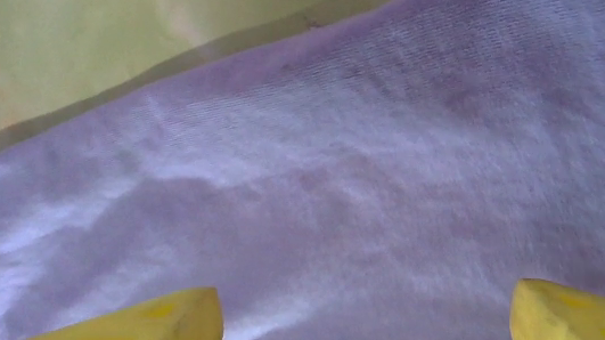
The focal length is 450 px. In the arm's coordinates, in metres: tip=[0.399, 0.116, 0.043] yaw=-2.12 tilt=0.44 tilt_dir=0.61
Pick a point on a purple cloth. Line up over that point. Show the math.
Purple cloth: at (366, 176)
Going straight down, the gripper lands at: (406, 242)
Error right in the picture ≈ -0.011 m
Error up in the picture ≈ 0.018 m
Picture right, in the arm's axes = (cos(yaw), sin(yaw)) = (cos(-2.12), sin(-2.12)) = (-0.522, -0.853)
Picture up, in the arm's axes = (-sin(yaw), cos(yaw)) = (0.853, -0.522)
Move = error right * picture right + error up * picture up = -0.011 * (-0.522, -0.853) + 0.018 * (0.853, -0.522) = (0.021, 0.000) m
Goal = tip + move = (0.399, 0.116) + (0.021, 0.000) = (0.420, 0.116) m
Length of the move = sqrt(0.021^2 + 0.000^2) = 0.021 m
Already lined up (within 0.02 m)? 0.021 >= 0.02, so no
